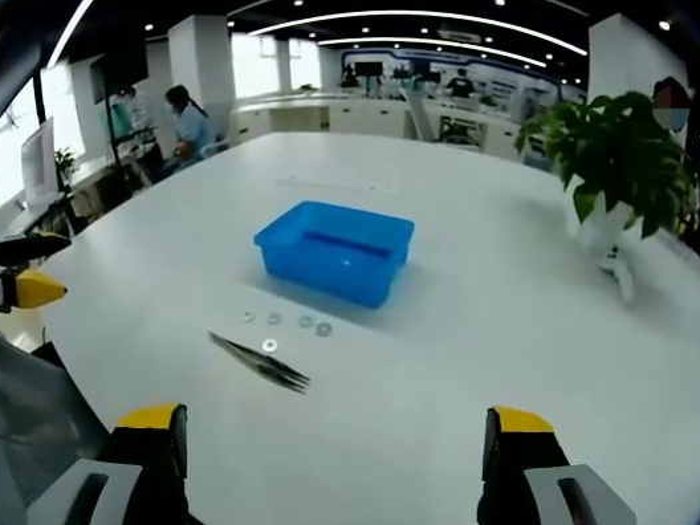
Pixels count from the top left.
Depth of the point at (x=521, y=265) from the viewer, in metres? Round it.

Around 0.37 m.

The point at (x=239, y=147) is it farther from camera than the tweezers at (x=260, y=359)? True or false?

True.

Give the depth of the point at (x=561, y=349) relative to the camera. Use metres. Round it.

Around 0.25 m.

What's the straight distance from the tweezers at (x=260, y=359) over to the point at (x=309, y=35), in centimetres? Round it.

Around 655 cm.

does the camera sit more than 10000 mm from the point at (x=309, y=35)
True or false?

False.

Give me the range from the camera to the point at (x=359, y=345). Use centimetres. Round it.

Around 27 cm.

